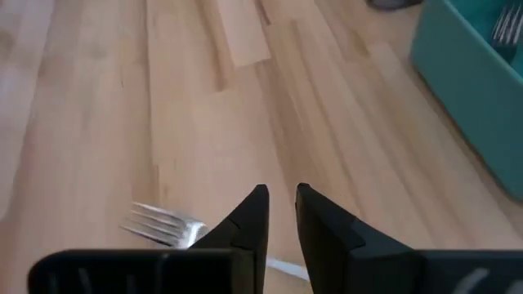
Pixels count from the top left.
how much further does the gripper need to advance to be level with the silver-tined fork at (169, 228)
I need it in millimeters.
80 millimeters
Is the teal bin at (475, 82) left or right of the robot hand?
right
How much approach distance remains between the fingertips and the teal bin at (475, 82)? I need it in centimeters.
8.6 centimeters
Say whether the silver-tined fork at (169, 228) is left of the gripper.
yes
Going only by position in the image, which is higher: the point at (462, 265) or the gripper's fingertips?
the gripper's fingertips
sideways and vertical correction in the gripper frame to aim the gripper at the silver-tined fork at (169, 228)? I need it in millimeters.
left: 83 millimeters; down: 80 millimeters
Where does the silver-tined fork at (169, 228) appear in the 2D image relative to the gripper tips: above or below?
below
